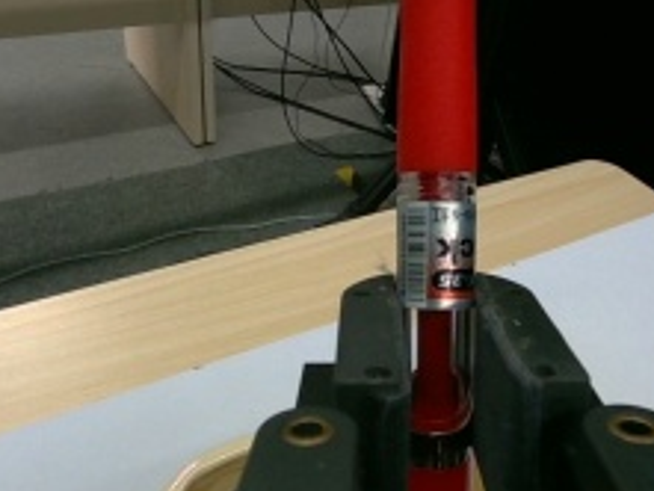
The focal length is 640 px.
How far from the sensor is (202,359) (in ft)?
1.12

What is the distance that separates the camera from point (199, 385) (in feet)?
0.99

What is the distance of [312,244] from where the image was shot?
0.42 metres

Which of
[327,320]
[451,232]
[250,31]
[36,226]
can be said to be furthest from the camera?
[250,31]

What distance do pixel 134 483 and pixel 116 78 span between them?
1.94 metres

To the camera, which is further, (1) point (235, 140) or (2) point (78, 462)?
(1) point (235, 140)

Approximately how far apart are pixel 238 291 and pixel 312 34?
2.02m

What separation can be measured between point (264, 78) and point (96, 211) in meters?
0.80

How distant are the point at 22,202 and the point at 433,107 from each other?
5.212 ft

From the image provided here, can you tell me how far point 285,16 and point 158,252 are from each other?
115.2 centimetres

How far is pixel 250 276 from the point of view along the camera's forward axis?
39.5 cm

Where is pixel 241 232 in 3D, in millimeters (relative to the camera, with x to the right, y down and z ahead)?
(-192, -28, 1487)

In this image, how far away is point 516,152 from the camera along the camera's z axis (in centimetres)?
129.8

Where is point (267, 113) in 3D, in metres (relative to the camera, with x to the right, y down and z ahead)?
(-0.168, -0.381, 1.920)

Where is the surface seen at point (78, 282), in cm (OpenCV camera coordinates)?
(-49.4, 7.6, 132.4)

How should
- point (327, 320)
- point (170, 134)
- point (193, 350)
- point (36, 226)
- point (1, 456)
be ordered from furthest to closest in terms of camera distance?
1. point (170, 134)
2. point (36, 226)
3. point (327, 320)
4. point (193, 350)
5. point (1, 456)

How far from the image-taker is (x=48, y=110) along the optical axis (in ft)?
6.02

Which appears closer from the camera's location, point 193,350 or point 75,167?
point 193,350

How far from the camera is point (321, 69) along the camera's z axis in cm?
212.5

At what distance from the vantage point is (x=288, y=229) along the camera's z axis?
1.51 meters

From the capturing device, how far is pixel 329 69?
2.12 metres

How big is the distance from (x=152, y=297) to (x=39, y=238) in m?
1.16
